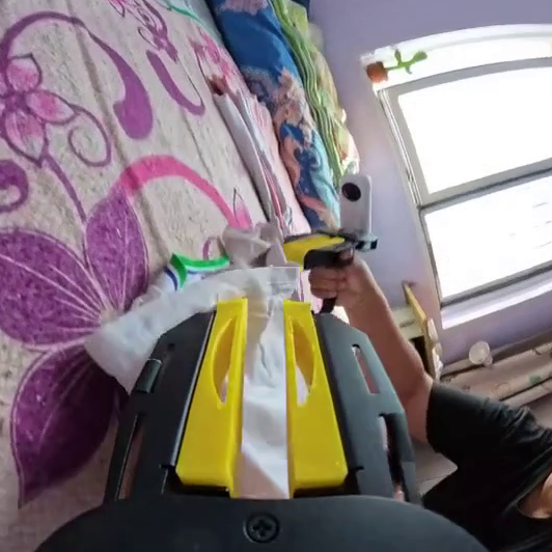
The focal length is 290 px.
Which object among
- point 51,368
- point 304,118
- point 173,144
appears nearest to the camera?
point 51,368

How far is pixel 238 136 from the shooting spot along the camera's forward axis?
0.59m

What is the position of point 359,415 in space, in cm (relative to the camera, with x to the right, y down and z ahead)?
(2.3, 3.8, 7.2)

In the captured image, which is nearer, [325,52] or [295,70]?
[295,70]

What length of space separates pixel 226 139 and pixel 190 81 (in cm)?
13.2

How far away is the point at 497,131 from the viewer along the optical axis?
160.3cm

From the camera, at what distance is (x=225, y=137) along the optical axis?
0.54 meters

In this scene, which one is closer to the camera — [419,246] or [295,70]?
[295,70]

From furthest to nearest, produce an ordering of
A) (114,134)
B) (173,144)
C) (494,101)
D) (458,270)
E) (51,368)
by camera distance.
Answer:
1. (458,270)
2. (494,101)
3. (173,144)
4. (114,134)
5. (51,368)

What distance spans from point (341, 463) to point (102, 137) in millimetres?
257

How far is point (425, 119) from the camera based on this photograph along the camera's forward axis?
1.70 metres

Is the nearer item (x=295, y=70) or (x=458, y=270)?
(x=295, y=70)

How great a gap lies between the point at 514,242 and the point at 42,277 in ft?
9.14

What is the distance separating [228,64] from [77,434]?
100.3 cm

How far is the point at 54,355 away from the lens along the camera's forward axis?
11.9 centimetres

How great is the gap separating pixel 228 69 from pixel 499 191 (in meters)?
2.09

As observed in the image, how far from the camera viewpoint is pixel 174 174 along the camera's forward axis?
30.1cm

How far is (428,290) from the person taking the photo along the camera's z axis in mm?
1971

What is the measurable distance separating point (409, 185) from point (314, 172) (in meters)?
1.02

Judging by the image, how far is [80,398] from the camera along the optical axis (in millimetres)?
125

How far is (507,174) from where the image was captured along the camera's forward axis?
168.9 cm

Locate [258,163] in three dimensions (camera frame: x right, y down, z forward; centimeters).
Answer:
(-3.7, -24.7, 61.7)

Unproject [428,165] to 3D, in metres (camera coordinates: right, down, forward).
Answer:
(1.048, -0.783, 1.809)
